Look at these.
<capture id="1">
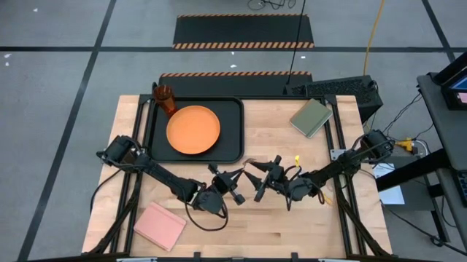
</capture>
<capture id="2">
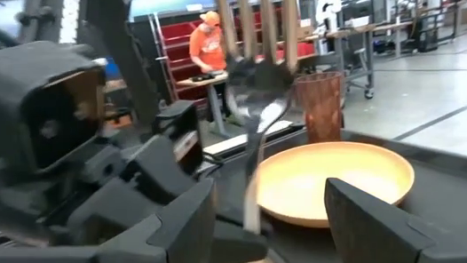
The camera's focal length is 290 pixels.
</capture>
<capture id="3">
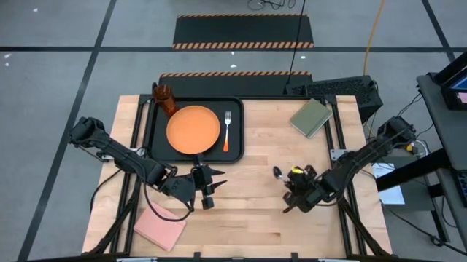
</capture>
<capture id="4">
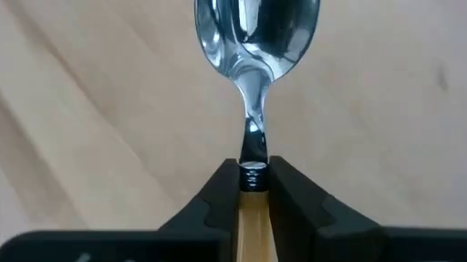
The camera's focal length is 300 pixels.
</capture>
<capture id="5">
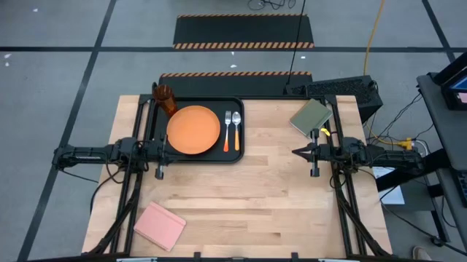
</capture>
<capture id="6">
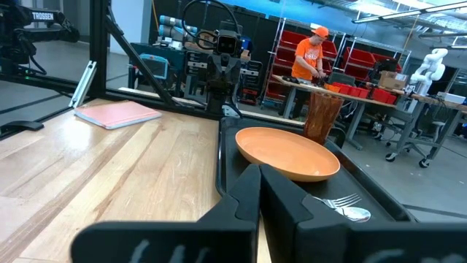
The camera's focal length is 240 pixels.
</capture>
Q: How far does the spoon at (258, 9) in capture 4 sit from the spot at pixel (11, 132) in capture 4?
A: Around 0.6 ft
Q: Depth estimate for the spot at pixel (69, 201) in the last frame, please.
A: Around 1.0 ft
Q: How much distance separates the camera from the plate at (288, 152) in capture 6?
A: Around 1.9 ft
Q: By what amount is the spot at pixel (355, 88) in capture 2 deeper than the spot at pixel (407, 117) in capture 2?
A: Around 4.5 ft
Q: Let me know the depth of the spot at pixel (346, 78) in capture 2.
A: Around 11.2 ft
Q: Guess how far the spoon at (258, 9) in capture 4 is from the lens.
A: Around 0.3 ft
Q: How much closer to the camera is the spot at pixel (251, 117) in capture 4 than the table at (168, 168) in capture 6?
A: 1.1 ft
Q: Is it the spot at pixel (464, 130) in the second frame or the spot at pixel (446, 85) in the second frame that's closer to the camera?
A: The spot at pixel (464, 130) in the second frame
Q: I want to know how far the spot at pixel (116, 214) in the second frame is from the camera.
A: Around 0.4 ft
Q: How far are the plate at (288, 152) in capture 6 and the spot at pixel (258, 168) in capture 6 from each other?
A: Around 1.7 ft
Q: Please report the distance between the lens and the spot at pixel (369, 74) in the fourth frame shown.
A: Around 0.5 ft
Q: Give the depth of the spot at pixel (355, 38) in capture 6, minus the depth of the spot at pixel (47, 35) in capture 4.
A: 12.2 ft
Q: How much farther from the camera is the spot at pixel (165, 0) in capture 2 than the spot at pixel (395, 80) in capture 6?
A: 2.4 ft
